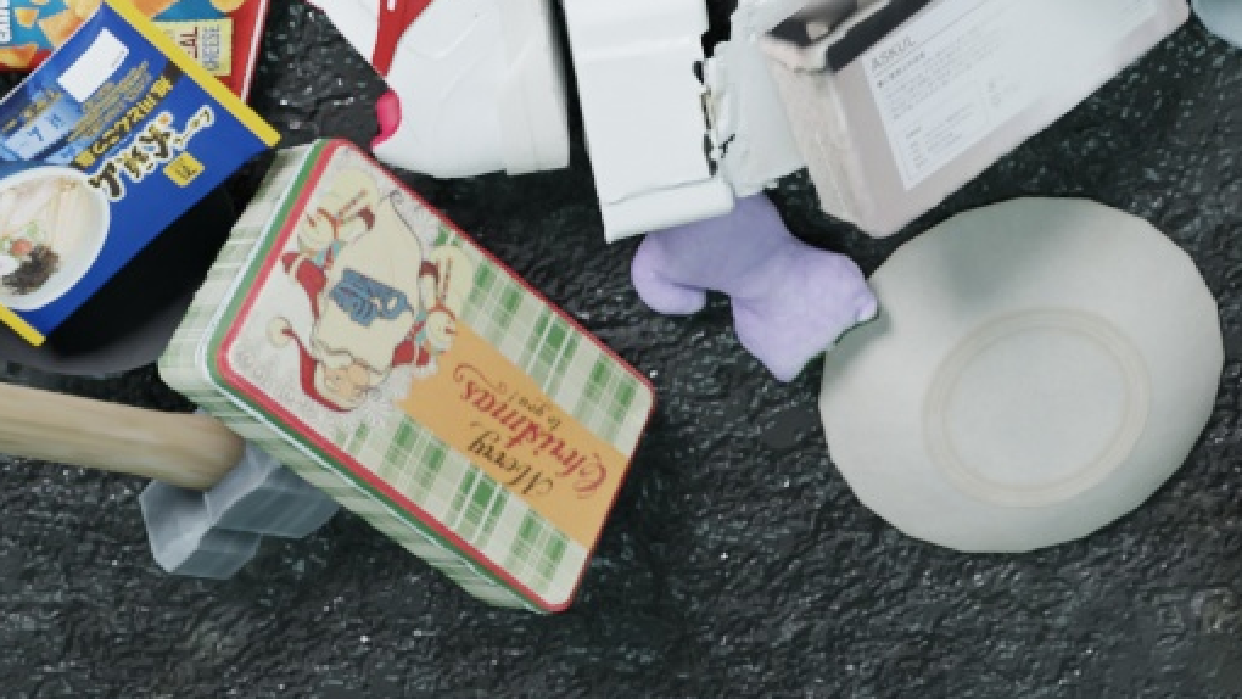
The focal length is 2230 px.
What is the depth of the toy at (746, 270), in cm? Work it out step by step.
Edges: (657, 230), (824, 354)
Actual size ≈ 9.1 cm
Size in pixels = √((824 - 657)² + (354 - 230)²) = 208 px
Distance = focal length × actual size / size in pixels = 2230 × 9.1 / 208 = 97.6 cm
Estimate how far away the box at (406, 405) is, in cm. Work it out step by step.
Edges: (227, 239), (613, 506)
Actual size ≈ 19.2 cm
Size in pixels = √((613 - 227)² + (506 - 239)²) = 469 px
Distance = focal length × actual size / size in pixels = 2230 × 19.2 / 469 = 91.3 cm
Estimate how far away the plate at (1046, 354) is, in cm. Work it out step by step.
Edges: (822, 375), (1222, 375)
Actual size ≈ 18.2 cm
Size in pixels = 1222 - 822 = 400 px
Distance = focal length × actual size / size in pixels = 2230 × 18.2 / 400 = 101.5 cm
